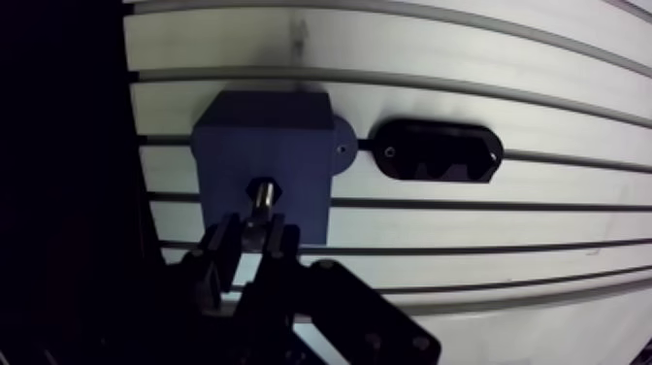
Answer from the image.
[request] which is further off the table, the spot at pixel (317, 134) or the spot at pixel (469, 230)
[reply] the spot at pixel (317, 134)
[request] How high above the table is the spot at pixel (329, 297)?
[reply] 17 cm
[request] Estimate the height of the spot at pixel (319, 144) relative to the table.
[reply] 7 cm
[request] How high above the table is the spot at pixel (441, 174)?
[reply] 4 cm
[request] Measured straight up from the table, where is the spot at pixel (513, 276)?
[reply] 0 cm
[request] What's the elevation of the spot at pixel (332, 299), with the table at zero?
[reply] 17 cm
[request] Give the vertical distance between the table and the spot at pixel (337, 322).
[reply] 17 cm
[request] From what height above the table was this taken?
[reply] 25 cm
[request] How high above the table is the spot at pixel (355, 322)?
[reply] 18 cm
